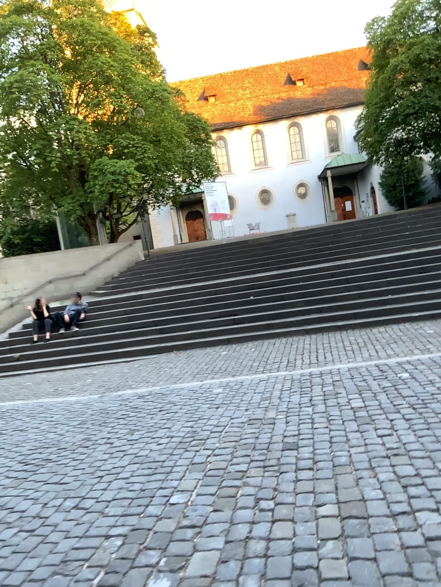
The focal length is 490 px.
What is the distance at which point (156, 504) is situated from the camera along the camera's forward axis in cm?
312

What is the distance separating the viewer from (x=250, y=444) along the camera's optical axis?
396 cm

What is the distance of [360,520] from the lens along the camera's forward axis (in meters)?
2.55

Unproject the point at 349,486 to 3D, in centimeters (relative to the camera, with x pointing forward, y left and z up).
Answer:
(296, -78, -120)

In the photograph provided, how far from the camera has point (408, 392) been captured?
4746mm

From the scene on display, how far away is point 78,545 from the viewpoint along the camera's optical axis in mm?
2770

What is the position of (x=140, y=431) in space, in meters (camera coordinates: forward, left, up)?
(4.83, 0.78, -1.42)

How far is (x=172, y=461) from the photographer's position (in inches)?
152

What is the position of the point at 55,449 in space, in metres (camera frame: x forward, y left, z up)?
(4.69, 1.57, -1.55)

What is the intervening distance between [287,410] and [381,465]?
1637 millimetres

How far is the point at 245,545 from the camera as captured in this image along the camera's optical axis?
249cm

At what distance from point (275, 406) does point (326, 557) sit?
2.71 m

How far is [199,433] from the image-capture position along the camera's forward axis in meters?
4.47

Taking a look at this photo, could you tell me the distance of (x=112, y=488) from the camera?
3.49 metres
